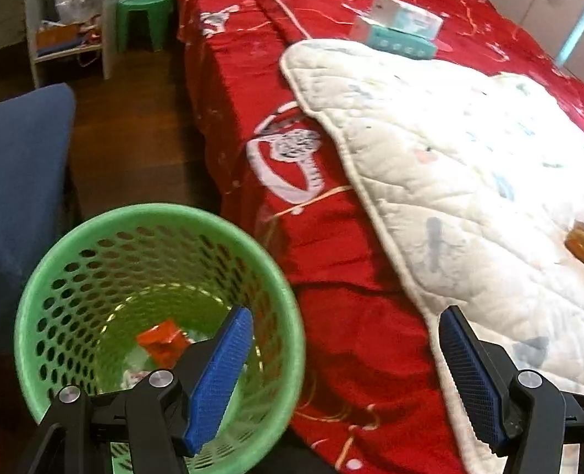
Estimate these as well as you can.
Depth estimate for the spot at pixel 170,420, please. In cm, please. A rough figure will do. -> 7 cm
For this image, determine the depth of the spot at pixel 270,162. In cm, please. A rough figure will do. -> 41 cm
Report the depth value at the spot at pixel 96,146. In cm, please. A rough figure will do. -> 98 cm
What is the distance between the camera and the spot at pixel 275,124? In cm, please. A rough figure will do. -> 44 cm
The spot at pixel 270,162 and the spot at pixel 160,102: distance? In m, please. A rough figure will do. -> 0.97 m
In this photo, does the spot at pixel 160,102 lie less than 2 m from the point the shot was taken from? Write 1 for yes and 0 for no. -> 1
